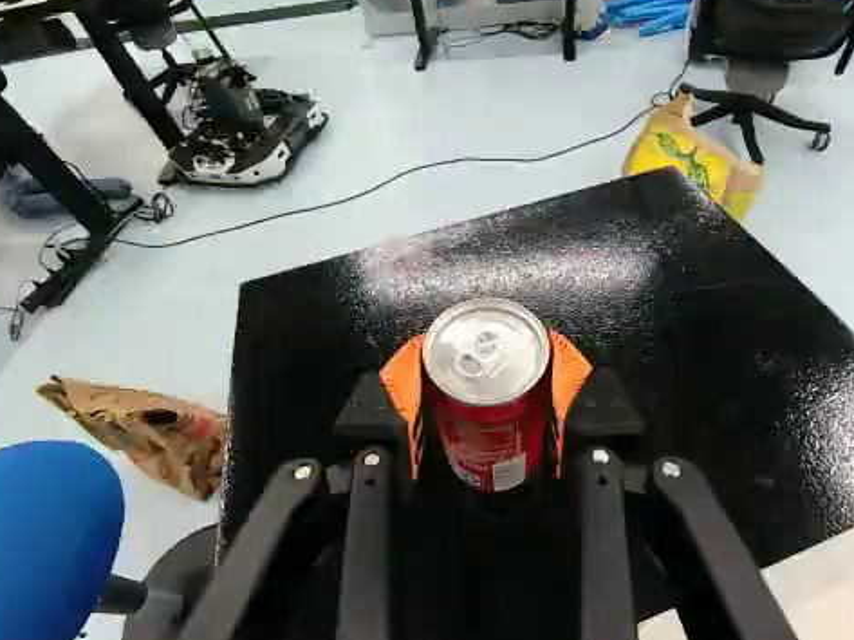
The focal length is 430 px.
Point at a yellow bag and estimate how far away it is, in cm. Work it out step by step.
Position in the image: (668, 143)
Edge pixels: (643, 129), (761, 175)
Apparent span = √((761 - 643)² + (175 - 129)²) = 127 px
Actual span ≈ 42.3 cm
Distance = focal length · actual span / apparent span = 430 · 42.3 / 127 = 143.2 cm
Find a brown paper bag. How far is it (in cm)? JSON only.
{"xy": [174, 438], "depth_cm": 89.4}
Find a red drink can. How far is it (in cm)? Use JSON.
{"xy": [488, 348], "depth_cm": 19.1}
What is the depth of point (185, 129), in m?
2.120
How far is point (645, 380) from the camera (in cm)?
31.3
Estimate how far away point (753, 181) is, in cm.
128.7
